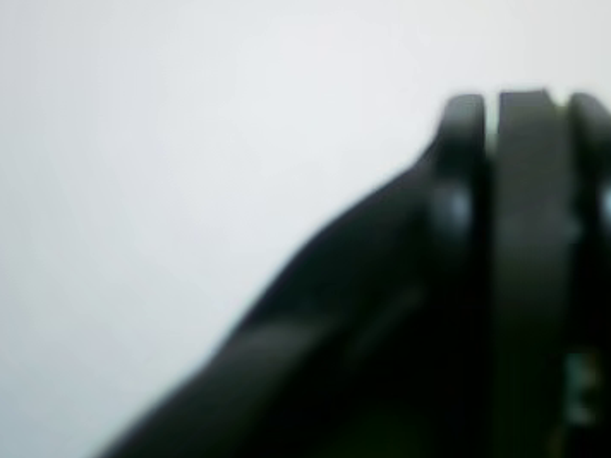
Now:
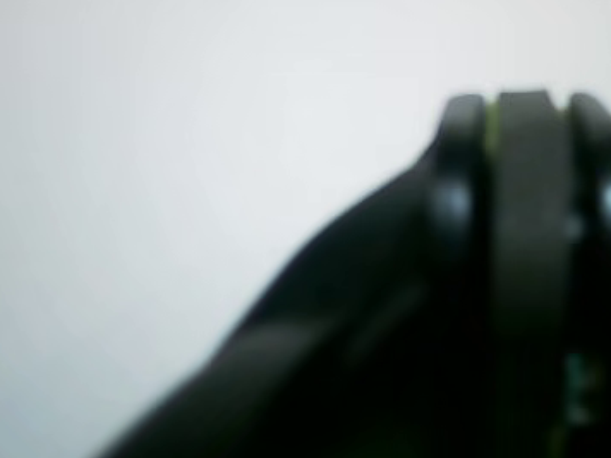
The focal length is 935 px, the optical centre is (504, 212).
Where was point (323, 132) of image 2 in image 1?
[255, 234]
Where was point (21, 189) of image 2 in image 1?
out of view
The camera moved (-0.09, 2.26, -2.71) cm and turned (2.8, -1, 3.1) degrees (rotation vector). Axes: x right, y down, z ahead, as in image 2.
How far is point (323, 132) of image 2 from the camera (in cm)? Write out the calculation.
In image 1: (255, 234)
Lens distortion: small
Corrected for the turn = (255, 234) rotated by (-2.8, 1, -3.1) degrees = (275, 293)
Parallax in y = 293 - 132 = 161 px
Pixels from centre = 293 - 212 = 81 px
Depth = (focal length * move down - pixels from centre * move ahead) / parallax = (935 * 2.26 - 81 * (-2.71)) / 161 = (2113.1 - (-219.51)) / 161 = 2332.61 / 161 = 14.5 cm
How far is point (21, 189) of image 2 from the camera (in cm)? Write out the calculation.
In image 1: out of view, so can't triangulate
Depth: about 13.4 cm
